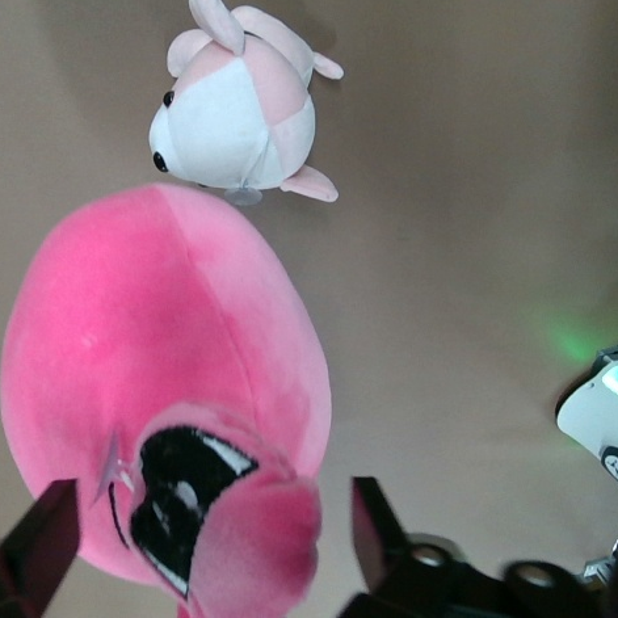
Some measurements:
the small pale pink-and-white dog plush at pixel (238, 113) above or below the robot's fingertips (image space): above
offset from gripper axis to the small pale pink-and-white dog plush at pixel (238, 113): right by 0.6 cm, up by 16.1 cm
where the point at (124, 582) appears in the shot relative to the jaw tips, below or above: below
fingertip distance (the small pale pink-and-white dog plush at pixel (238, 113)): 23.6 cm
